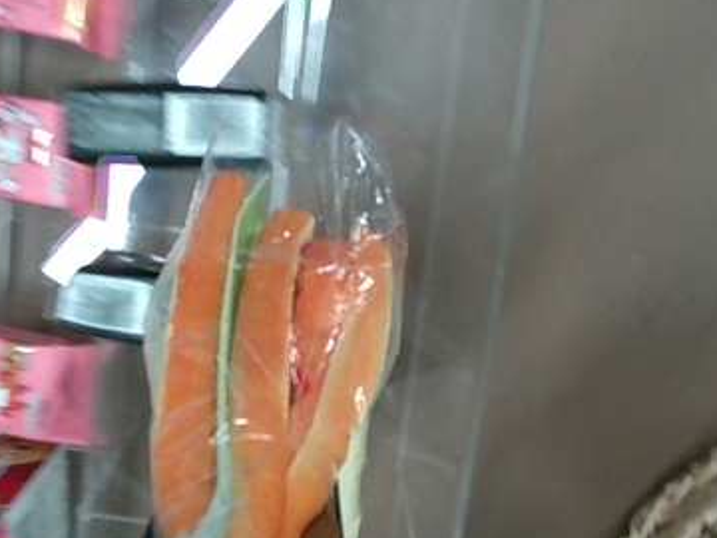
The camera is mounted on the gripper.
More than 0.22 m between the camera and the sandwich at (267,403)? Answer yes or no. No
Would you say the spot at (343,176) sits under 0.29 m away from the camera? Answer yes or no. No
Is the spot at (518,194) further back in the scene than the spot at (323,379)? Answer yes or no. Yes
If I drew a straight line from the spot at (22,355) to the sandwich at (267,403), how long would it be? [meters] 0.269 m
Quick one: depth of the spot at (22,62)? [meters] 0.394 m
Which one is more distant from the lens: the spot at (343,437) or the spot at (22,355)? The spot at (22,355)
